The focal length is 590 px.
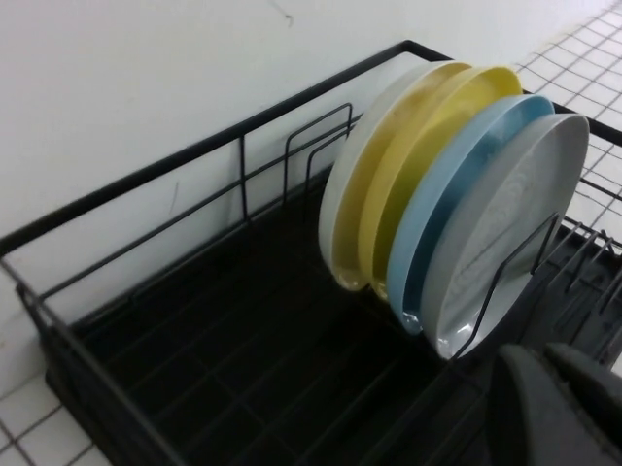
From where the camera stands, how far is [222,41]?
0.405 meters

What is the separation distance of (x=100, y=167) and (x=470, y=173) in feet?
0.799

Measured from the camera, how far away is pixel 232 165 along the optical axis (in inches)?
19.11

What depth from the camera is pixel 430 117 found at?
1.202 feet

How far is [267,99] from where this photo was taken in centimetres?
46.6

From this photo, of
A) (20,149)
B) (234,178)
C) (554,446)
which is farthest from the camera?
(234,178)

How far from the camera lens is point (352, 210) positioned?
402 millimetres

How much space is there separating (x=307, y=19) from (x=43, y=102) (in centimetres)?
20.5

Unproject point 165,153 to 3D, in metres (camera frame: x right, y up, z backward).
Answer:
(-0.106, 0.061, -0.424)

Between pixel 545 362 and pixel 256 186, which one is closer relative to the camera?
pixel 545 362

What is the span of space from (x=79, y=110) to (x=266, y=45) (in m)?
0.146

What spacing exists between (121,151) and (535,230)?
0.309 m

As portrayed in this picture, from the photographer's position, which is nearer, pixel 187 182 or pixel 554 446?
pixel 554 446

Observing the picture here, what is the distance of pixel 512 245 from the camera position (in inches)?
17.84

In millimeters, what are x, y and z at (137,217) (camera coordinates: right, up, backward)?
(-132, 16, -443)

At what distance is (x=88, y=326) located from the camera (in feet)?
1.522

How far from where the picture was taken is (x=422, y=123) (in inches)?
14.45
